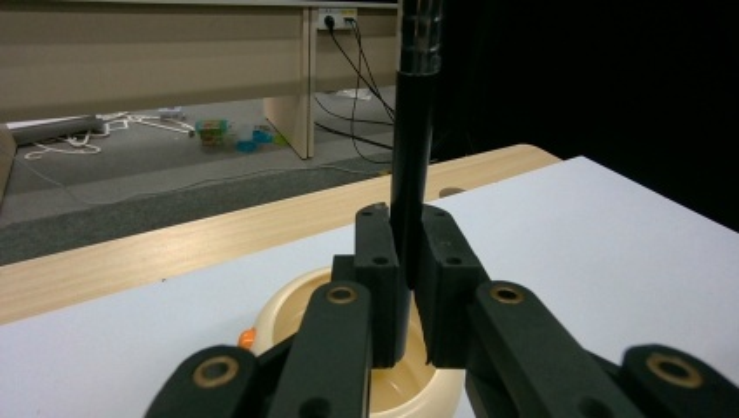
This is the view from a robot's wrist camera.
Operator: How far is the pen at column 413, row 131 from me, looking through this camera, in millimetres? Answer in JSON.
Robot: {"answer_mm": 85}
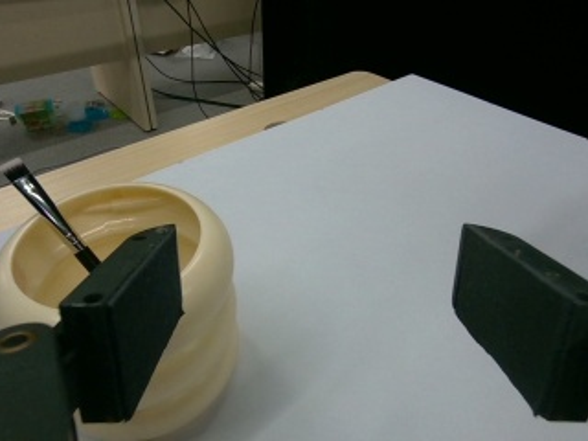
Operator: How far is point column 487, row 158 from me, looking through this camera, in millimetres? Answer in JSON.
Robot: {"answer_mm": 436}
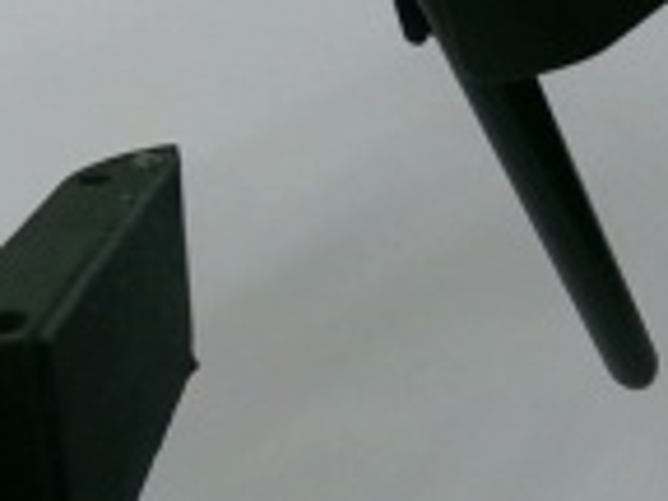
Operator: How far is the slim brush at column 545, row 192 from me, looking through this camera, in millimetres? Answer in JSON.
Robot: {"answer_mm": 109}
